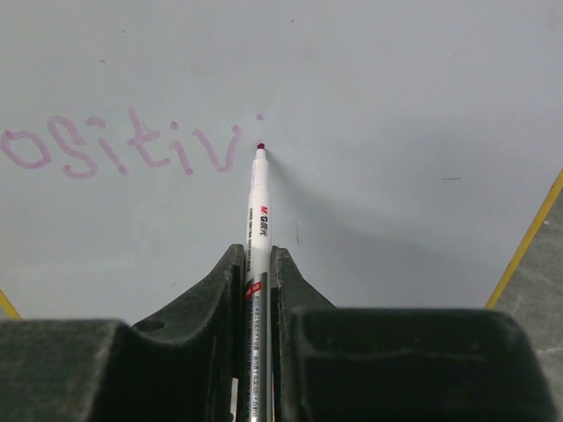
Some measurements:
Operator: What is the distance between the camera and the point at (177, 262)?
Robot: Somewhere near 235 millimeters.
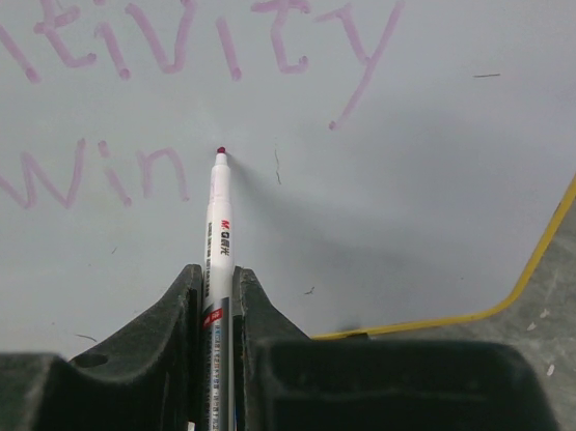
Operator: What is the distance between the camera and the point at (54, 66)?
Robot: Somewhere near 154 millimeters.
